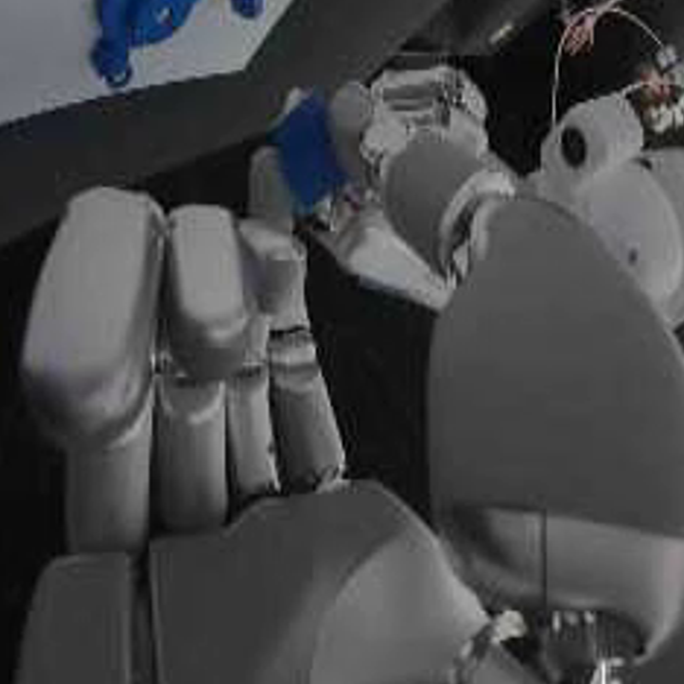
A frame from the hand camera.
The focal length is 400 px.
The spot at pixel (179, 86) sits 275 mm from the camera.
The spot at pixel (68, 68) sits 163 mm from the camera.
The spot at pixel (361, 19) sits 394 mm from the camera.
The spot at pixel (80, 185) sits 277 mm from the camera.
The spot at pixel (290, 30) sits 319 mm from the camera.
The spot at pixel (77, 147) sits 240 mm from the camera.
